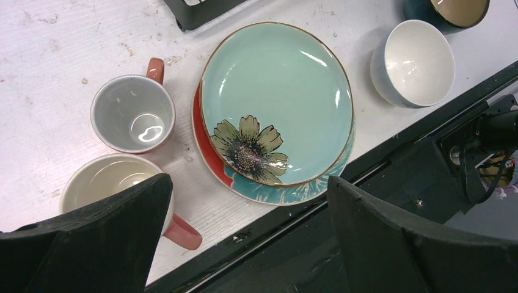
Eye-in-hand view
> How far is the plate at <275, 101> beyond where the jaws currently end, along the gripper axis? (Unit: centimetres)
18.0 cm.
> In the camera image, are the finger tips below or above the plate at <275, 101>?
Below.
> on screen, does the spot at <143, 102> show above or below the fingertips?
Above.
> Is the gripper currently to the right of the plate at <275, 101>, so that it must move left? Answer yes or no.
No.
